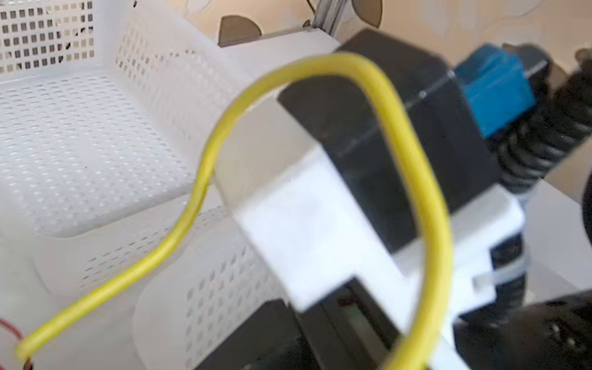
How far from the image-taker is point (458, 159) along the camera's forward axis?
99 millimetres

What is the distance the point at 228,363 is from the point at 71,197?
0.32m

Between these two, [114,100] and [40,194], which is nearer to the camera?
[40,194]

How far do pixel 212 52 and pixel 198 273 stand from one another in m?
0.26

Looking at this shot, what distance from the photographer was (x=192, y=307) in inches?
10.94

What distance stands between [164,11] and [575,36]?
0.52 meters

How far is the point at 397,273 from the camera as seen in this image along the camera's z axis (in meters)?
0.10

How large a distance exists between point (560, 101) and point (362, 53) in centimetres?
3.8

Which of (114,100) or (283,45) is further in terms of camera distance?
(283,45)

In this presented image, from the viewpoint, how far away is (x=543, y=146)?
0.11m

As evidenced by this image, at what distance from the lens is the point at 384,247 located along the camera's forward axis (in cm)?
10.0

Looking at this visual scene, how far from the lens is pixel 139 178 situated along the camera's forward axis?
0.46 meters

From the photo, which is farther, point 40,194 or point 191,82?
point 191,82

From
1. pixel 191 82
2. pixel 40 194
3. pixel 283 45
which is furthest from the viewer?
pixel 283 45

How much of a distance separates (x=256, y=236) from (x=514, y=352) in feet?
0.31

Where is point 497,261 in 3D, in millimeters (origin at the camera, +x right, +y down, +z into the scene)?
(45, 16, 134)

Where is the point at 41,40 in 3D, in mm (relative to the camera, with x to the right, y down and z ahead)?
(-291, -155, 503)

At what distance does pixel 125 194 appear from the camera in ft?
1.44

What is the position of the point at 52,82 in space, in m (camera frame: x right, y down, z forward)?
(-0.283, -0.111, 0.516)

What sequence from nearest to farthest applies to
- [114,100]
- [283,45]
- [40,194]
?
[40,194]
[114,100]
[283,45]

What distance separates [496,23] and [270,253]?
0.76 metres

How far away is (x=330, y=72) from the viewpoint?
0.320 ft

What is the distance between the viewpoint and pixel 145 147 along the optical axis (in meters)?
0.49
